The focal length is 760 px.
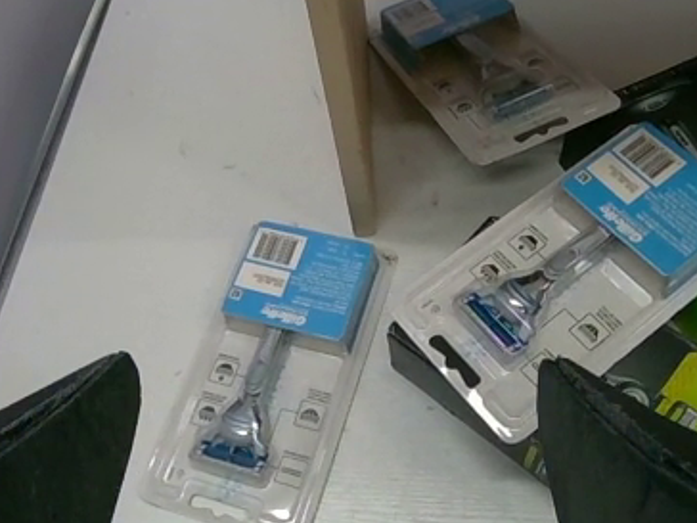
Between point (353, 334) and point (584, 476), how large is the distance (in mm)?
351

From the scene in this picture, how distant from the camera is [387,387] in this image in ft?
1.49

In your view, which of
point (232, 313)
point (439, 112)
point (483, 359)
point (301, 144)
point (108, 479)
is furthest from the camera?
point (301, 144)

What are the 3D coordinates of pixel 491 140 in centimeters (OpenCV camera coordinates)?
(9.0, -7.5, 47.3)

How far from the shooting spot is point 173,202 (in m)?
0.54

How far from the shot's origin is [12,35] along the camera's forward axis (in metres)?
0.59

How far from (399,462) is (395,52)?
0.976 feet

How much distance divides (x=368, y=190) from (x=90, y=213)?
21.5 cm

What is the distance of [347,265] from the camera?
1.559ft

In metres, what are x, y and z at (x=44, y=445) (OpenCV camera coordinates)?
(-0.043, 0.026, 0.106)

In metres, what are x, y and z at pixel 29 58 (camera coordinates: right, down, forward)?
(-0.253, -0.161, 0.606)

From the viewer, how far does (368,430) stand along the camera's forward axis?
1.454 ft

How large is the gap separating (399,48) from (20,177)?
0.31m

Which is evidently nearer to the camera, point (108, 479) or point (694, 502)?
point (694, 502)

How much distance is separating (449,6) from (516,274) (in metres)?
0.24

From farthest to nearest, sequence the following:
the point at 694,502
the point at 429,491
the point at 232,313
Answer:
the point at 232,313, the point at 429,491, the point at 694,502

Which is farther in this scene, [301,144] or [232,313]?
[301,144]

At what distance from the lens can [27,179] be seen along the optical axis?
60.5 cm

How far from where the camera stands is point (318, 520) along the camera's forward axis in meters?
0.42

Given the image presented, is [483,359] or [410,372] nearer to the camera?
[483,359]

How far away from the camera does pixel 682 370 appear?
0.38 metres

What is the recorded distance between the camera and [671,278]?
38.9 cm

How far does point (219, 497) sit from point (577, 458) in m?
0.35
